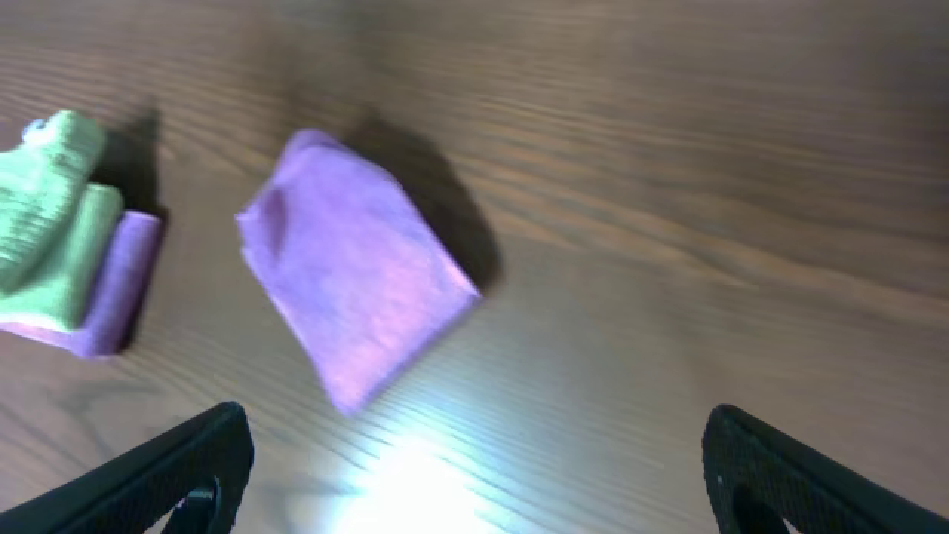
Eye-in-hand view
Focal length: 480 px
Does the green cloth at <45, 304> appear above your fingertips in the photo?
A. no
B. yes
B
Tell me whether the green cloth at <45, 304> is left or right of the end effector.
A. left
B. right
A
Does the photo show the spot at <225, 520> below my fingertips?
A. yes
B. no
A
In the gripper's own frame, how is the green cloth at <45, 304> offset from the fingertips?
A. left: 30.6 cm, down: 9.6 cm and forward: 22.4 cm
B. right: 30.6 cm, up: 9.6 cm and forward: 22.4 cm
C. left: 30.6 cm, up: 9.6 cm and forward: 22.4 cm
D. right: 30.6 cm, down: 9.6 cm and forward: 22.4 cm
A
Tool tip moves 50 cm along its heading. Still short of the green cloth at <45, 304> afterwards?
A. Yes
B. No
B
